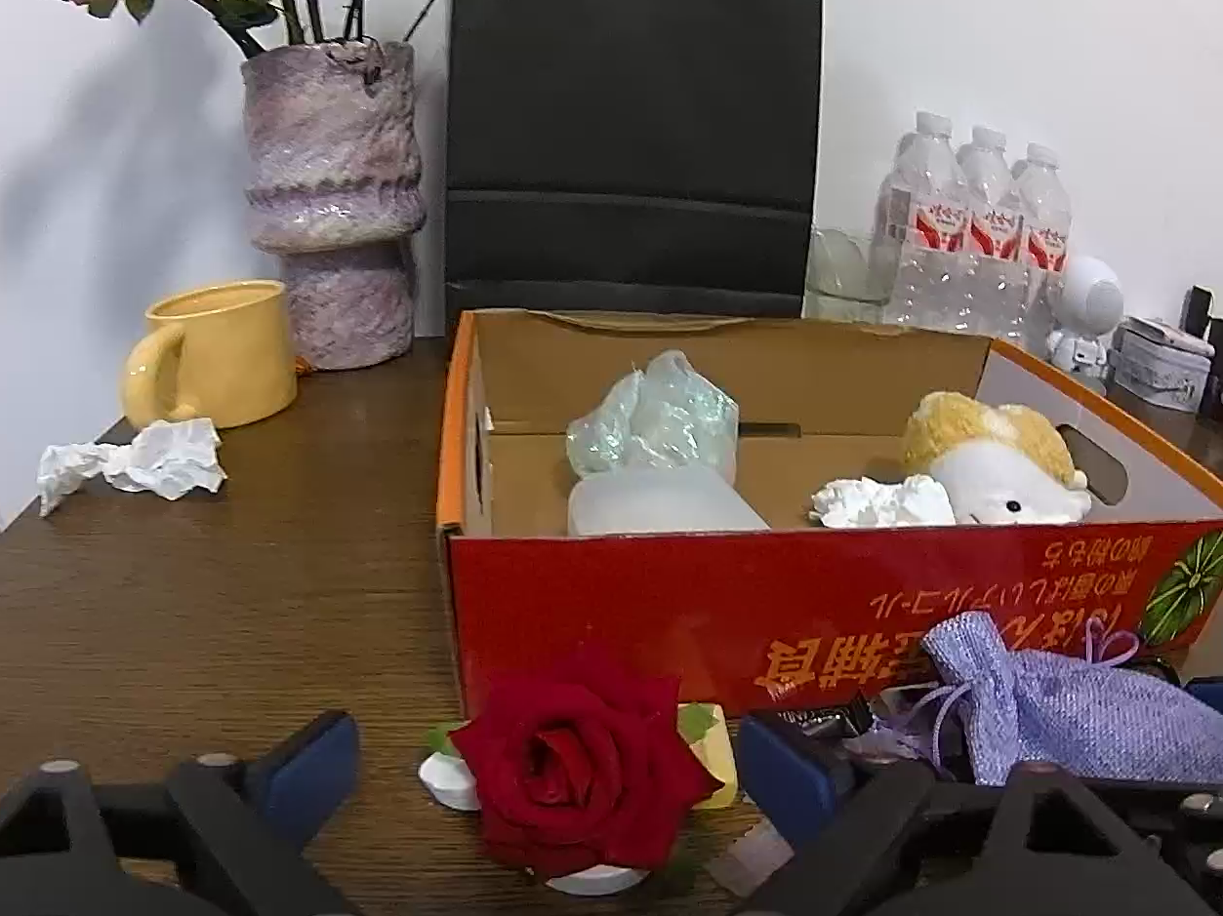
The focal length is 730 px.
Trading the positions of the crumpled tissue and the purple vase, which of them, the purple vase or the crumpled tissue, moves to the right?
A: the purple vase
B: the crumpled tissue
A
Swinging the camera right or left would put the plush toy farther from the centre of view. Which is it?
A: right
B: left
B
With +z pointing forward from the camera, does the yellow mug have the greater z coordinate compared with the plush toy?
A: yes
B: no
A
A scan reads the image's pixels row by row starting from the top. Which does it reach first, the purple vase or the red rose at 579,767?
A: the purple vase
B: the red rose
A
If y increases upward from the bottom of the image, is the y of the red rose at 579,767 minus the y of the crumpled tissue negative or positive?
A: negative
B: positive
A
